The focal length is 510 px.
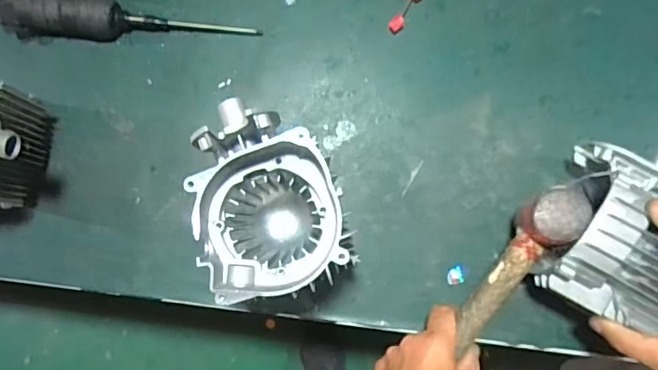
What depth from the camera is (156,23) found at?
578mm

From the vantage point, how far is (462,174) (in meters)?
0.581

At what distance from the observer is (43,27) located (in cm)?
56.1

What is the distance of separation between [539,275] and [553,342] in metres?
0.098

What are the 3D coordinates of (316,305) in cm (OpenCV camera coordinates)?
(-1.5, 13.7, 57.0)

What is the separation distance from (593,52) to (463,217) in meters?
0.222

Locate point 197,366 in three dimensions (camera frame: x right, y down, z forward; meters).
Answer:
(-0.339, 0.468, 1.242)

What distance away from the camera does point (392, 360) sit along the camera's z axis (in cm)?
49.7

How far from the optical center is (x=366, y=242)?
578 mm

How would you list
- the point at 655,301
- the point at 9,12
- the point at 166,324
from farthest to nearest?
the point at 166,324 → the point at 9,12 → the point at 655,301

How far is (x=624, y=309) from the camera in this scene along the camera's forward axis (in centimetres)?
46.8

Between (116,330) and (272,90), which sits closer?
(272,90)

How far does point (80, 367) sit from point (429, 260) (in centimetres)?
109.1

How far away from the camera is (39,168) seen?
1.844 feet

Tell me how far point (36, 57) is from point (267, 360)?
3.062 feet

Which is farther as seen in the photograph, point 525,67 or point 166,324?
point 166,324

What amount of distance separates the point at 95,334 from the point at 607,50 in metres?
1.235

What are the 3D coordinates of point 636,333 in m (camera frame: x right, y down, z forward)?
(0.258, 0.128, 0.458)

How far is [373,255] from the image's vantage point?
0.577m

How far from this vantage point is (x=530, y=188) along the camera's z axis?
1.918 ft

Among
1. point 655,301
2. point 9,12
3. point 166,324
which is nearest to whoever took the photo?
point 655,301

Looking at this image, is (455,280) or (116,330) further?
(116,330)

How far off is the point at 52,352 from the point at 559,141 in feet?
4.215
